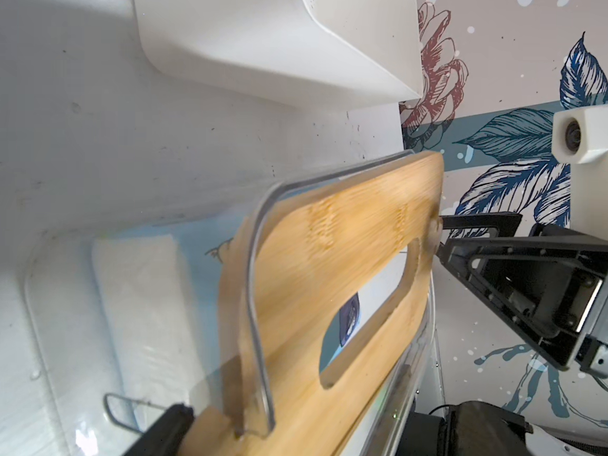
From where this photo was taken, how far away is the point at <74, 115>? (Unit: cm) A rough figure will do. 15 cm
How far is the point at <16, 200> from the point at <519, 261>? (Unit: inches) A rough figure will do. 10 in
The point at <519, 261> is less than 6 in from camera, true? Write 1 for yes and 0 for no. 0
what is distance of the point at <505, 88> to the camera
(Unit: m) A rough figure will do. 0.55 m
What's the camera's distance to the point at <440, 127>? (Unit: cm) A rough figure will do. 62 cm
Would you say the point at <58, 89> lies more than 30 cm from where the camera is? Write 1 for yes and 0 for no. 0
